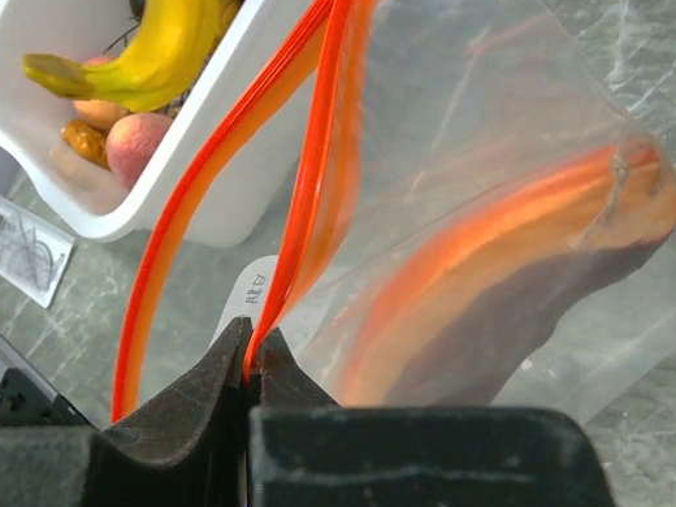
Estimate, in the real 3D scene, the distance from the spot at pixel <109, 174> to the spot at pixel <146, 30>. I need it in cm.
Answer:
~17.1 centimeters
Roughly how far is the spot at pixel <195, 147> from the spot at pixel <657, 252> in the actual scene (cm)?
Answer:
~27.3 centimeters
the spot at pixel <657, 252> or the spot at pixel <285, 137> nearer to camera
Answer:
The spot at pixel <657, 252>
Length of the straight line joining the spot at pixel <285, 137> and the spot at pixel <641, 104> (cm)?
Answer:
~23.0 centimeters
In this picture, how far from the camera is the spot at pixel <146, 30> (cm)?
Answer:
~37.1 centimeters
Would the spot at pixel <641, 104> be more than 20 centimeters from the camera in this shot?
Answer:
Yes
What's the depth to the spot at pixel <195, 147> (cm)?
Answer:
~34.1 centimeters
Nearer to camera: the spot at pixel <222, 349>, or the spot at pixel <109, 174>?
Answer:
The spot at pixel <222, 349>
